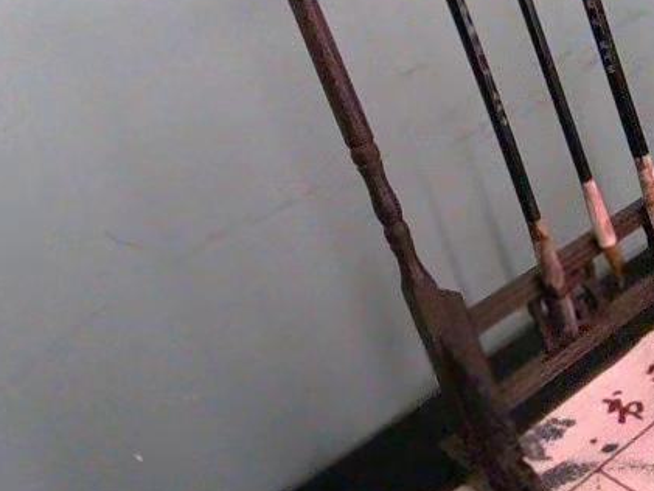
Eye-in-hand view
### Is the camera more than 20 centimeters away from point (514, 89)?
yes

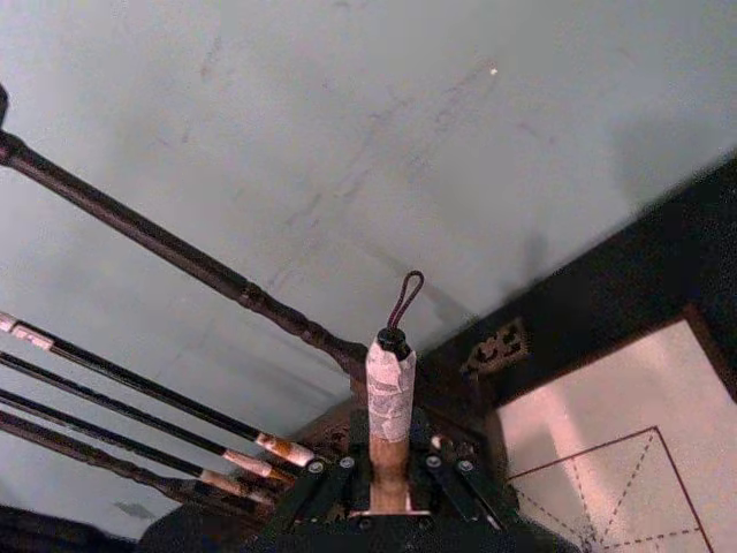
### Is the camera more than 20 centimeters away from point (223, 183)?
yes

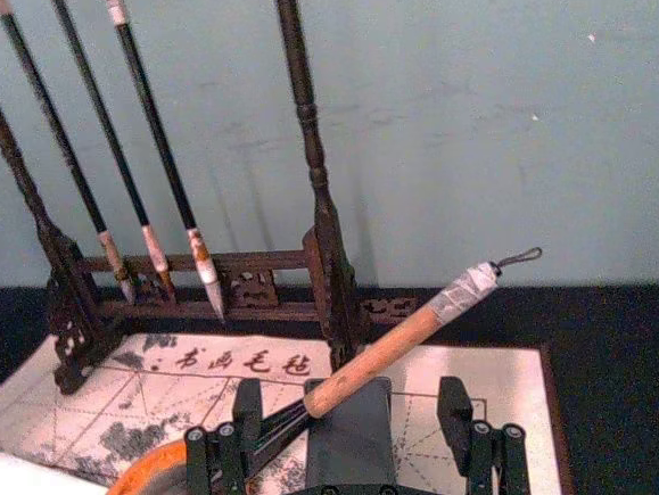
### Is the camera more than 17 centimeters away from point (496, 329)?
yes

